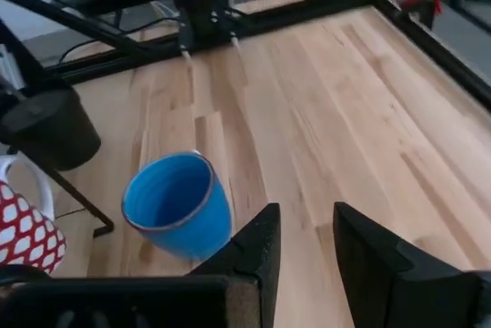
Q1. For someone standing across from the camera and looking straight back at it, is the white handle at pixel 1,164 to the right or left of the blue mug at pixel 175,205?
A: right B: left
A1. A

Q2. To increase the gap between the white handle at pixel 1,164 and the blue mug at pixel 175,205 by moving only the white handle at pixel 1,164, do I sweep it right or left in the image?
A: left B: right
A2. A

